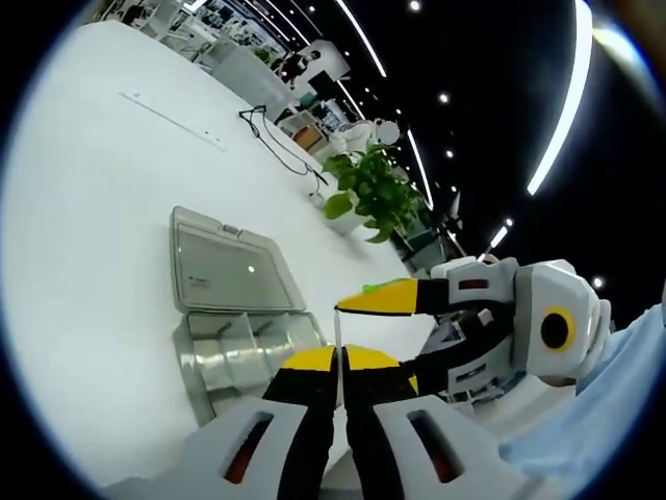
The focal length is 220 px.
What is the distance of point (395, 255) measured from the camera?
1.80 meters

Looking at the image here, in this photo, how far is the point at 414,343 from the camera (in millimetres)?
733

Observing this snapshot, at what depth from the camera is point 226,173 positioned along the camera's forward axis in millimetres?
360

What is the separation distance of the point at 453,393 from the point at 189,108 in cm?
64.9

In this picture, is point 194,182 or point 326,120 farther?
point 326,120

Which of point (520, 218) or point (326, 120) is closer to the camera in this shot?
point (520, 218)

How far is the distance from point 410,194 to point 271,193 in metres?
0.44

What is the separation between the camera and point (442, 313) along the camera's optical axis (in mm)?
121

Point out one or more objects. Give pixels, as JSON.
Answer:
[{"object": "thin clear divider", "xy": [338, 325]}]

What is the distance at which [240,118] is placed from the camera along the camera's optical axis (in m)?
0.60

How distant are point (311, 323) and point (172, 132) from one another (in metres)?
0.39

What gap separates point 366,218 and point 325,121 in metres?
4.80

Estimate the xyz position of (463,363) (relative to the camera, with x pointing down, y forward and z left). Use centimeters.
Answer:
(7.7, 11.6, -8.4)

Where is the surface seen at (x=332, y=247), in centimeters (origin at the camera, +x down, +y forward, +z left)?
(-0.3, 61.7, 1.8)

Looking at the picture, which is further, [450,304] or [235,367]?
[235,367]

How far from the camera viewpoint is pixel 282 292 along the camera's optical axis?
0.888ft

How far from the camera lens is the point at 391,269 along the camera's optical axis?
1221 mm

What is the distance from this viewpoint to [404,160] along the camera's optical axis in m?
5.11
